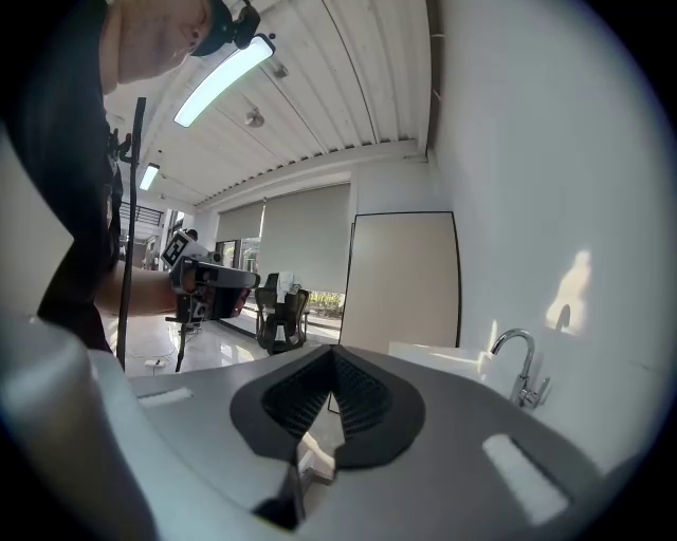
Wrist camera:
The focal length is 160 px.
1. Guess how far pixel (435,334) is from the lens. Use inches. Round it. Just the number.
40
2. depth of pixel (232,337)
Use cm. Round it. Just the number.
239
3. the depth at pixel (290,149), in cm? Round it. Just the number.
201
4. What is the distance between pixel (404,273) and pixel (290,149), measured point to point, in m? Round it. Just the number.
2.31
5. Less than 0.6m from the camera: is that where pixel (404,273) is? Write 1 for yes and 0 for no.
0
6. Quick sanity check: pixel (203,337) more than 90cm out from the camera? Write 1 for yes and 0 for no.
1
